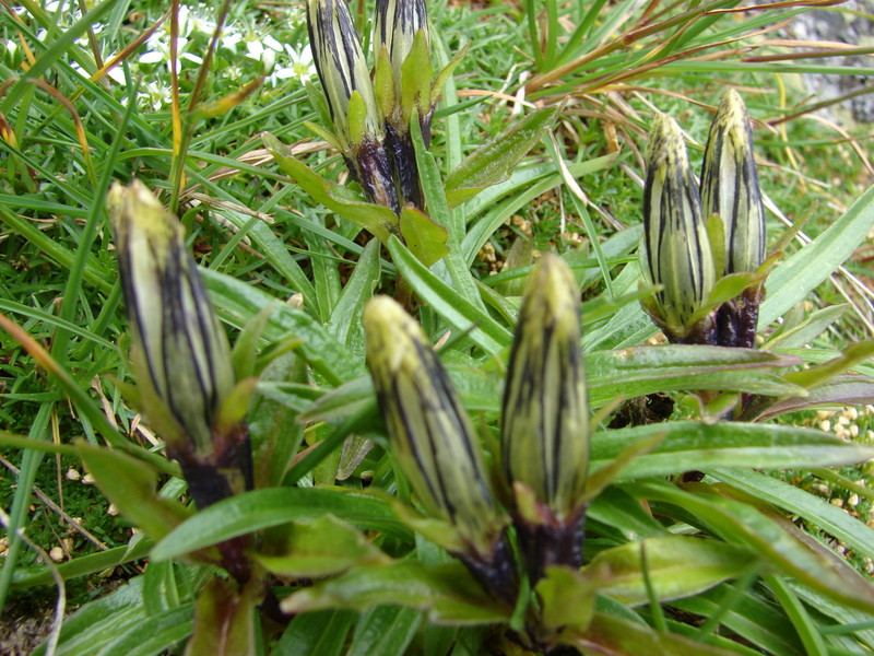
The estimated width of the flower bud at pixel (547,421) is 1 centimeter.
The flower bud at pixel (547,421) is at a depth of 12 centimeters.
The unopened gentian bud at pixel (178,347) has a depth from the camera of 13 centimeters.
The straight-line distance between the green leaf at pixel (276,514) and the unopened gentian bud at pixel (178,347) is 3 centimeters.
